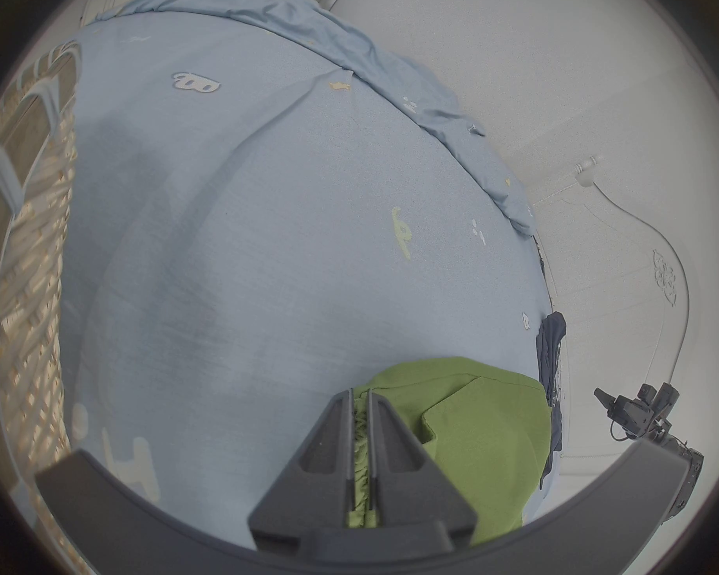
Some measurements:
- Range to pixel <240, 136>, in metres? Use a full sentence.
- Pixel <240, 136> is at a depth of 0.105 metres.
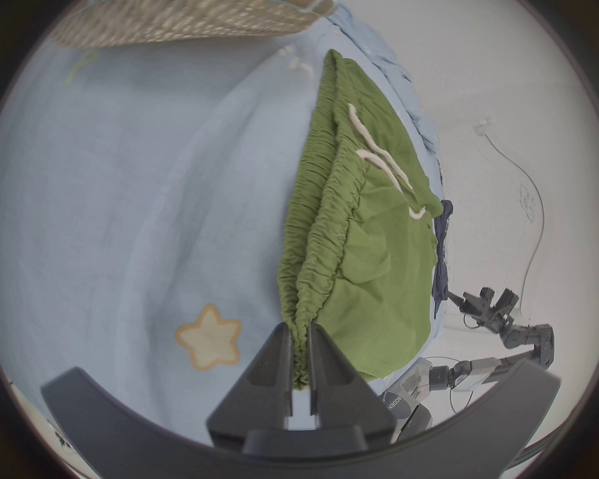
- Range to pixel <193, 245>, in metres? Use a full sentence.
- Pixel <193, 245> is at a depth of 0.067 metres.
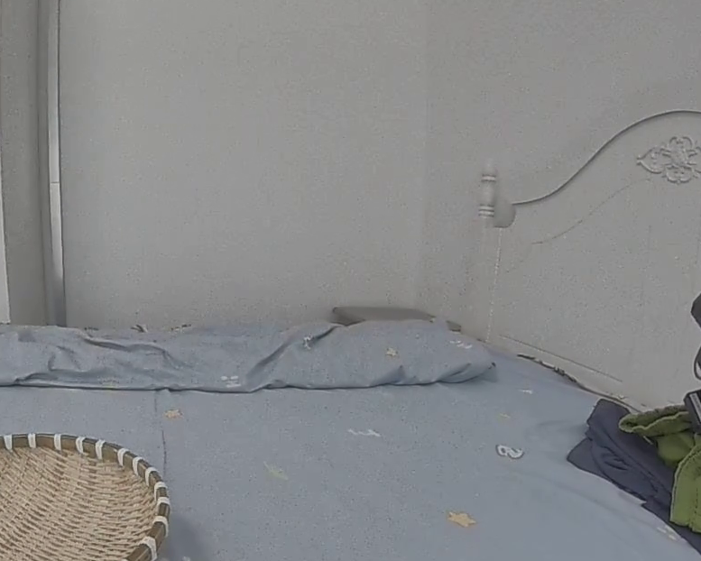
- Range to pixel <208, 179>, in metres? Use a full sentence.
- Pixel <208, 179> is at a depth of 1.833 metres.
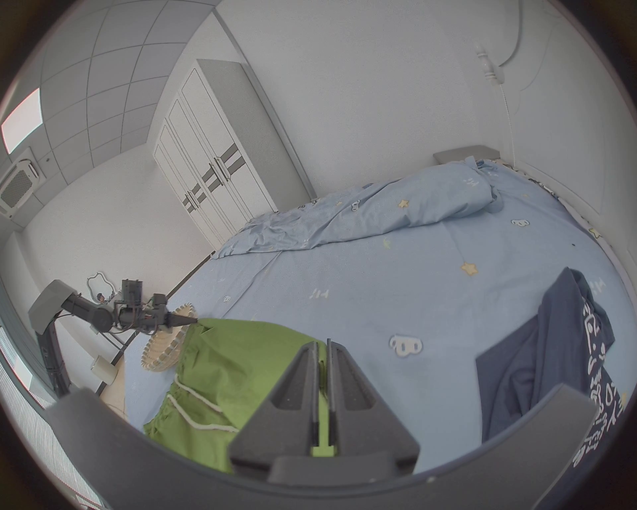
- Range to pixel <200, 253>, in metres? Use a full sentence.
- Pixel <200, 253> is at a depth of 2.994 metres.
